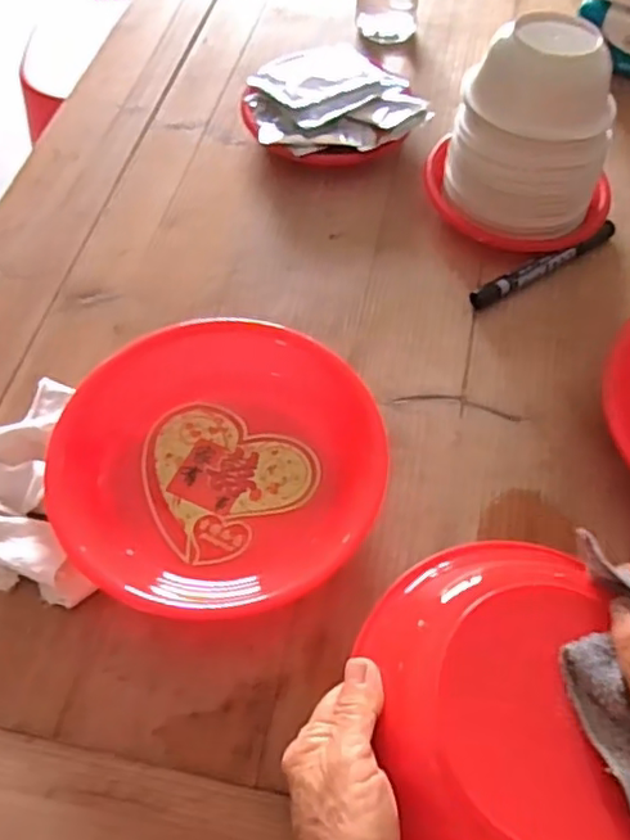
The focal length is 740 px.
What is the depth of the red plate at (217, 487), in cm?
44.6
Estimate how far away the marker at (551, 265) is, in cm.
55.3
